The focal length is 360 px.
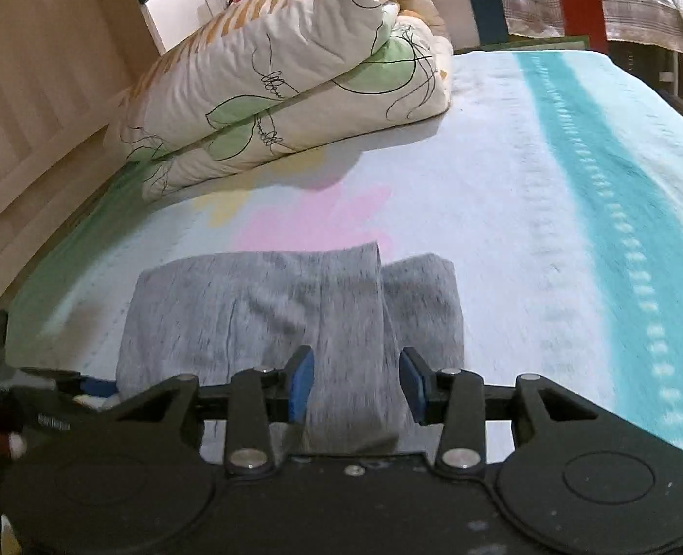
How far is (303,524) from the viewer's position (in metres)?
0.044

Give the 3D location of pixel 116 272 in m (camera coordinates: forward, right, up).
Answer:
(0.536, -0.388, 0.007)

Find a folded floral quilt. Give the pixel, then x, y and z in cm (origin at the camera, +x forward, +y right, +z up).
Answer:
(294, 78), at (47.1, -7.2, 29.1)

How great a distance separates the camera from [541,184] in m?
0.329

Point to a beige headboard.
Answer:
[31,107]

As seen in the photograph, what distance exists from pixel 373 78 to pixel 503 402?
19.77 inches

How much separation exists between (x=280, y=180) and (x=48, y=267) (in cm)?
68.9

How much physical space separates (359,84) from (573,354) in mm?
457

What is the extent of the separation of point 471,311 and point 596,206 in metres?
0.176

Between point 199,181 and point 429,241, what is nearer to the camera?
point 429,241

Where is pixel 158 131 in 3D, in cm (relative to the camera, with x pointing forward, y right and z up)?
(58.3, -34.9, 27.2)

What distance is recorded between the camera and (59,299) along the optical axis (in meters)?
0.561

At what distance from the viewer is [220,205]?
557 millimetres

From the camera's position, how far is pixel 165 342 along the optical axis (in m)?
0.268

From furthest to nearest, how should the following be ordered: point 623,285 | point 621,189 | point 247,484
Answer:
point 621,189 > point 623,285 > point 247,484

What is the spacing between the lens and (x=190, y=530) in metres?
0.039

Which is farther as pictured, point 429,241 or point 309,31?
point 309,31

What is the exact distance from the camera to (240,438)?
63 mm

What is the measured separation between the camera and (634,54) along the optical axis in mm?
808
